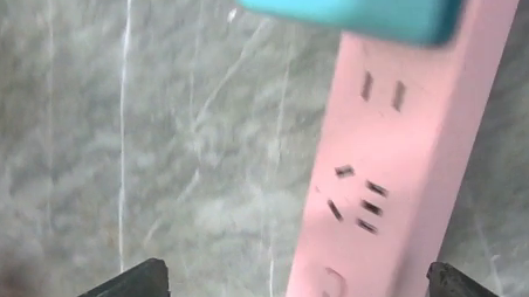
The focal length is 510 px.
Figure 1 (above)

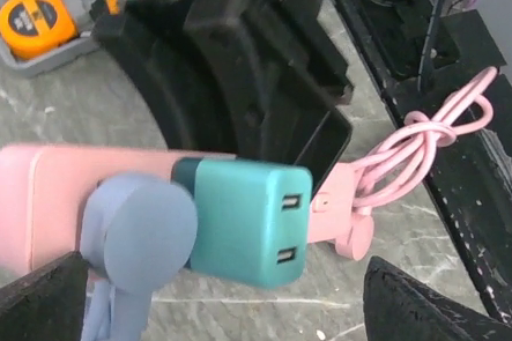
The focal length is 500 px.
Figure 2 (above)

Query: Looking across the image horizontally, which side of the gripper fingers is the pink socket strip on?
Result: left
